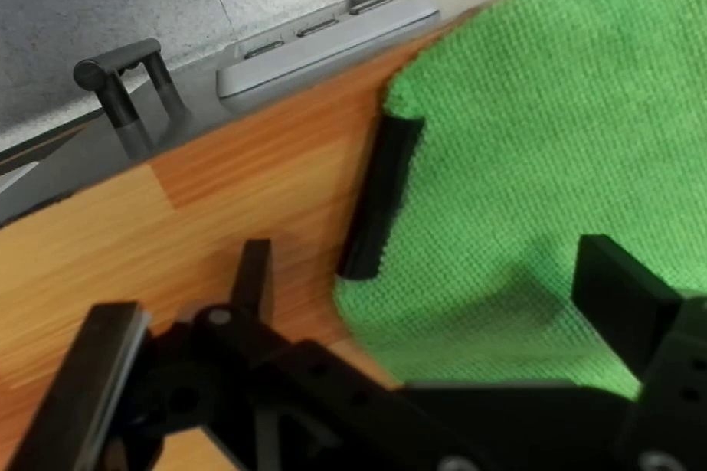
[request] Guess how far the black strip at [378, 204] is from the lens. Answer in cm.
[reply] 16.7 cm.
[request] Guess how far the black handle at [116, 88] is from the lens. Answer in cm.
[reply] 31.3 cm.
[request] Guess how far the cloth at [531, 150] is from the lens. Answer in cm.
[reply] 16.3 cm.
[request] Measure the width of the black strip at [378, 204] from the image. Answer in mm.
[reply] 13 mm.
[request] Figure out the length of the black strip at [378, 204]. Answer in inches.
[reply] 2.0 in.
